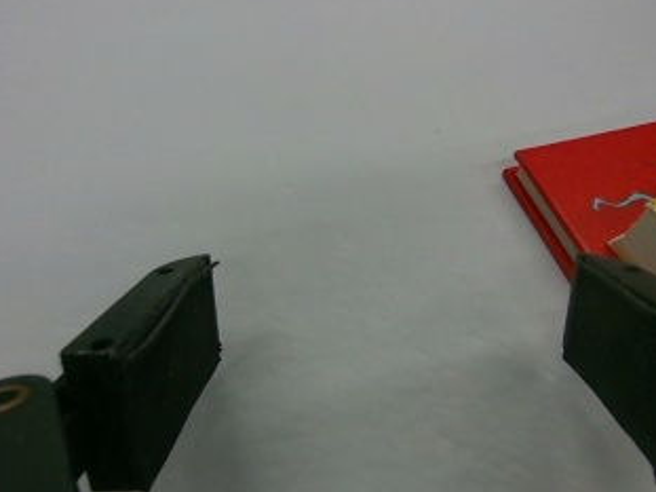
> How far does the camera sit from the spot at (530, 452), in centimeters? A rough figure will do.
10 centimeters.
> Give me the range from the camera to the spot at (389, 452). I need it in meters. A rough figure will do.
0.10 meters.
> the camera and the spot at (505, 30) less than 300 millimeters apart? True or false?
True.
